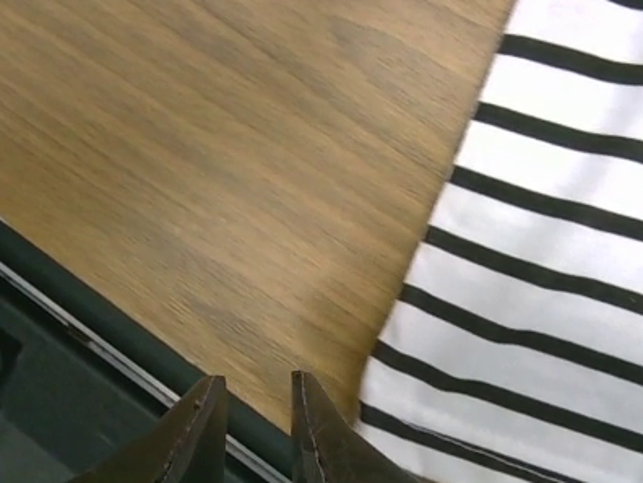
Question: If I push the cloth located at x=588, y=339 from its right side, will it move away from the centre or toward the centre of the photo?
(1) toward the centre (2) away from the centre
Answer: 1

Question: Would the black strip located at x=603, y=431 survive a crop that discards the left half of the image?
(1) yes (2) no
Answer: 1

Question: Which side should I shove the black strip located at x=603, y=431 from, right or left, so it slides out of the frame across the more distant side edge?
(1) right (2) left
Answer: 1

